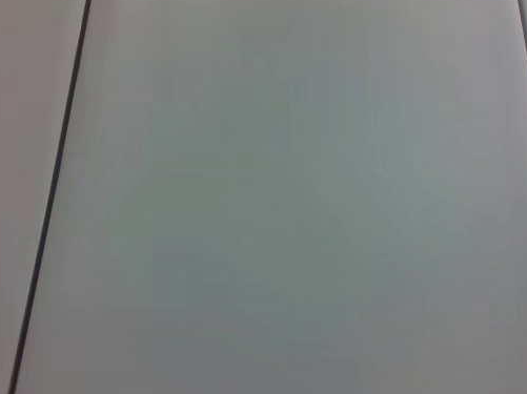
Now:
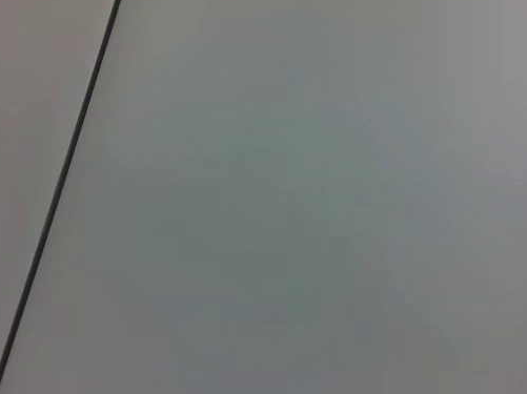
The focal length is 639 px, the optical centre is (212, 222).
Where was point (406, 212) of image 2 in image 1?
[365, 313]
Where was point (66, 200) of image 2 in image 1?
[29, 354]
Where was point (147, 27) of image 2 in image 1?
[90, 170]
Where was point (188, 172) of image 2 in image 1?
[148, 306]
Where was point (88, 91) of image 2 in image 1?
[39, 241]
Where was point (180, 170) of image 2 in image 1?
[140, 305]
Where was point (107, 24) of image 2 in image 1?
[51, 173]
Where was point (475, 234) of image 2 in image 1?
[435, 325]
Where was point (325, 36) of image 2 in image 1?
[260, 154]
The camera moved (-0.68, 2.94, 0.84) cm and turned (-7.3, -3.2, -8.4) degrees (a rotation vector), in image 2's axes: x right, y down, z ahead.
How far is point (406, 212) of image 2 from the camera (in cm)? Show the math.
In image 1: (365, 313)
Lens distortion: small
With the camera's turn undone = (365, 313) rotated by (7.3, 3.2, 8.4) degrees = (392, 256)
Disparity in y = 256 - 212 = 44 px
Pixels from centre = 256 - 222 = 34 px
Depth = (focal length · move down - pixels from centre · move ahead) / disparity = (639 · 2.94 - 34 · 0.84) / 44 = (1878.66 - 28.56) / 44 = 1850.1 / 44 = 42.0 cm
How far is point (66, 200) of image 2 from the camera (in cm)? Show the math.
In image 1: (29, 354)
Lens distortion: small
With the camera's turn undone = (29, 354) rotated by (7.3, 3.2, 8.4) degrees = (59, 245)
Disparity in y = 245 - 200 = 45 px
Pixels from centre = 245 - 222 = 23 px
Depth = (focal length · move down - pixels from centre · move ahead) / disparity = (639 · 2.94 - 23 · 0.84) / 45 = (1878.66 - 19.32) / 45 = 1859.34 / 45 = 41.3 cm
